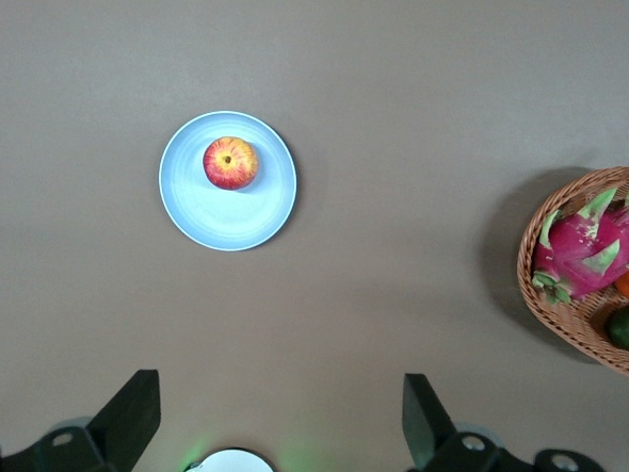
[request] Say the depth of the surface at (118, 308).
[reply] About 65.0 centimetres
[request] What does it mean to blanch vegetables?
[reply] Boil briefly, then cool in ice water
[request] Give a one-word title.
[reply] Fruit
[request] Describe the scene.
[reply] A red and yellow apple sits on a light blue plate on a plain grey surface. At the right edge is a wicker basket holding a dragon fruit and other produce, partly cut off. Two dark gripper fingers reach in from the bottom, with a white rounded object between them.
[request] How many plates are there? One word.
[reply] One
